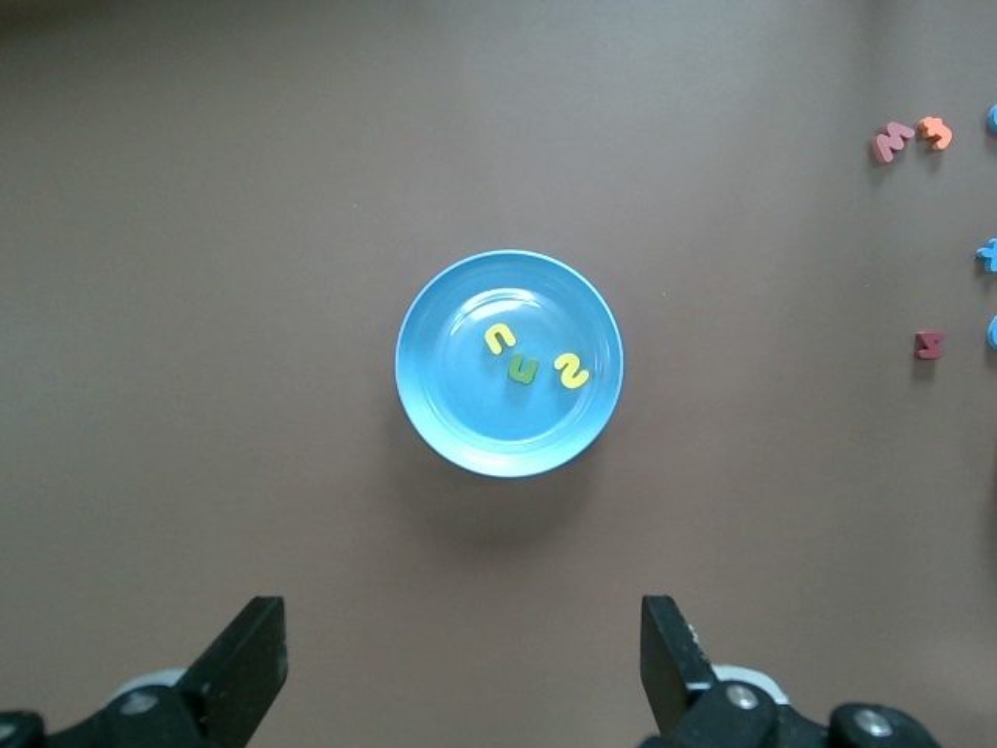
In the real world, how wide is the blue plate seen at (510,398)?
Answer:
19.6 cm
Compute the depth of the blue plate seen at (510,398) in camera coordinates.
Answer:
54.6 cm
